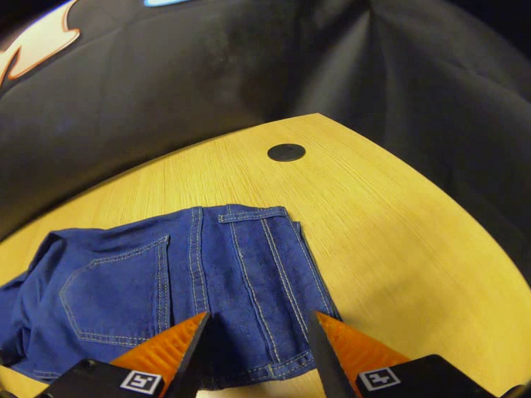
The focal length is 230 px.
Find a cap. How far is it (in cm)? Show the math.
Position in the image: (286, 152)
Edge pixels: (267, 154), (305, 150)
Apparent size = sqrt((305 - 267)^2 + (154 - 150)^2) = 38 px
True size ≈ 6.0 cm
Depth = focal length * true size / apparent size = 230 * 6.0 / 38 = 36.3 cm
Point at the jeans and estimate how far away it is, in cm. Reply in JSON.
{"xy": [230, 278], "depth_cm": 18.6}
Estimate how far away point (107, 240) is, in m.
0.231
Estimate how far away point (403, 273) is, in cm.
17.9
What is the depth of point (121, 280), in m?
0.196
